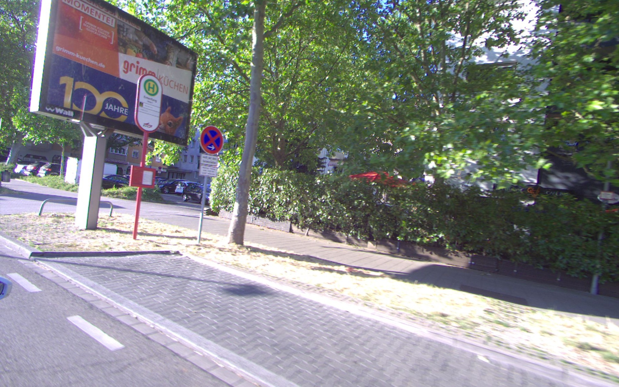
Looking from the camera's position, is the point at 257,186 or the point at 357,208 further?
the point at 257,186

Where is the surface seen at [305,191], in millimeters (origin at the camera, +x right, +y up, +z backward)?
(-198, 405, -12032)

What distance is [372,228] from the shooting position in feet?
35.6

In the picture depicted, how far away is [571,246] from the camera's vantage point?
8111 mm

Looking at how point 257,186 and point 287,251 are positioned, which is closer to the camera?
point 287,251

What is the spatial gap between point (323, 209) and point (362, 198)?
5.31ft

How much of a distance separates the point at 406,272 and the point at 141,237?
6.34 m

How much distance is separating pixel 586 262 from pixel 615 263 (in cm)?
54

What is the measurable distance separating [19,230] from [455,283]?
389 inches

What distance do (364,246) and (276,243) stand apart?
3290 mm

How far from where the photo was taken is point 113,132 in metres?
8.25

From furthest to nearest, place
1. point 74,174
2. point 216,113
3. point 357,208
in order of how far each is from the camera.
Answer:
point 74,174
point 357,208
point 216,113

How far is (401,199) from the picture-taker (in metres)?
10.5

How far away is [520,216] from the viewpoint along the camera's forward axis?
892cm

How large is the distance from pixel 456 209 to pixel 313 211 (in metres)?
4.85

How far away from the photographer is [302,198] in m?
12.1

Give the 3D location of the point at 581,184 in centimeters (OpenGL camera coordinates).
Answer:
(1168, 73, -1373)

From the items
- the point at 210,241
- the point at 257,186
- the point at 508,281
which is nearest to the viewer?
the point at 210,241

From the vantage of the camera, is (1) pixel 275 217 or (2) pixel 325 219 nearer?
(2) pixel 325 219

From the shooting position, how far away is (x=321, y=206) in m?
11.5

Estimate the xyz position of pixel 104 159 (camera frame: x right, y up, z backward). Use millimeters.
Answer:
(-5176, 1022, -7969)

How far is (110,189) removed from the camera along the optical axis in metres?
19.7

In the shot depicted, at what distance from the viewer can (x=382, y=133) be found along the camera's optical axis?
6841mm
